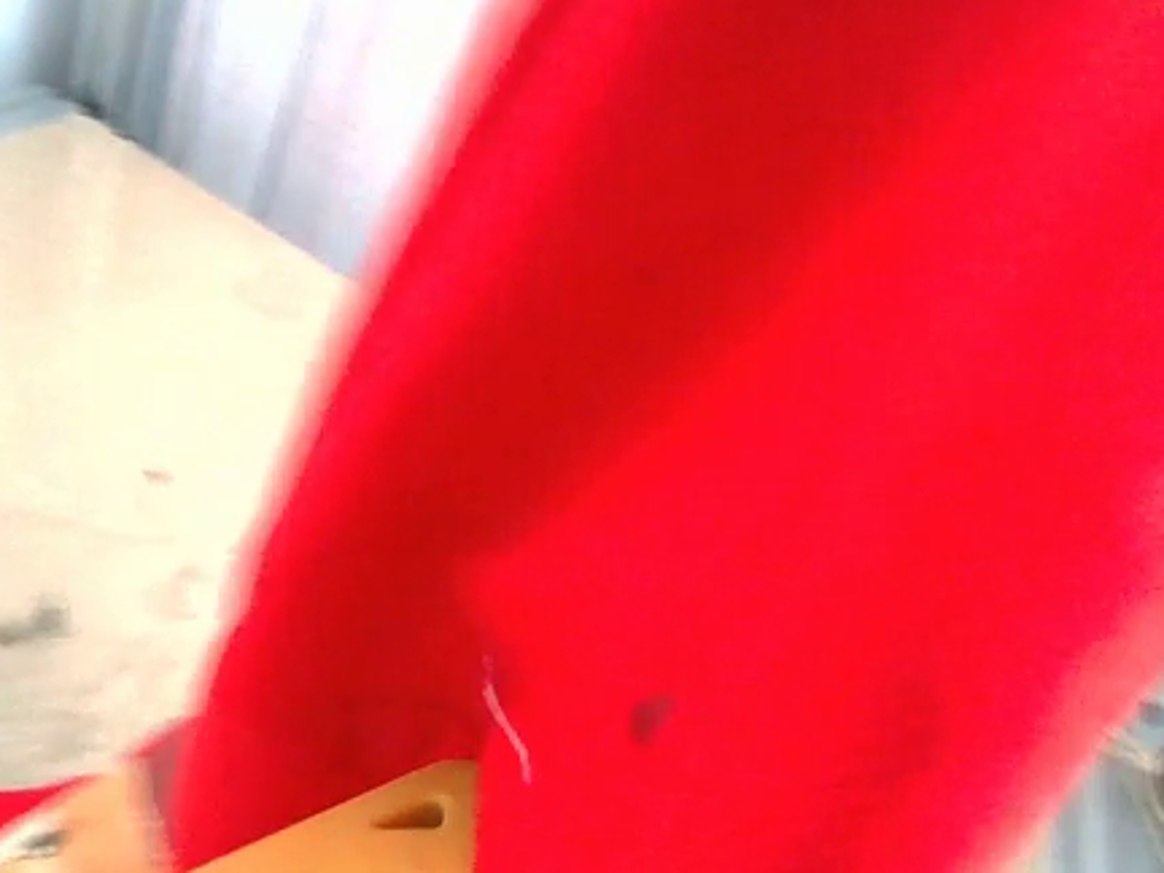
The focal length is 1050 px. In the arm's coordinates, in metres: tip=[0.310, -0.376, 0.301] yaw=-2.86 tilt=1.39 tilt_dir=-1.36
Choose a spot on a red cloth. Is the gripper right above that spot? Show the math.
Red cloth: pixel (850, 319)
Spot straight below the gripper: (496, 802)
Offset right in the image ≈ 0.003 m
Offset up in the image ≈ 0.001 m
Image right, in the arm's axes = (cos(yaw), sin(yaw)) = (cos(-2.86), sin(-2.86)) = (-0.961, -0.278)
Image up, in the arm's axes = (-sin(yaw), cos(yaw)) = (0.278, -0.961)
Move = offset right × image right + offset up × image up = 0.003 × (-0.961, -0.278) + 0.001 × (0.278, -0.961) = (-0.003, -0.002) m
New position = tip + move = (0.310, -0.376) + (-0.003, -0.002) = (0.307, -0.378) m
Distance to move = √((-0.003)² + (-0.002)²) = 0.004 m
Lined up (within 0.02 m)? 0.004 < 0.02, so yes
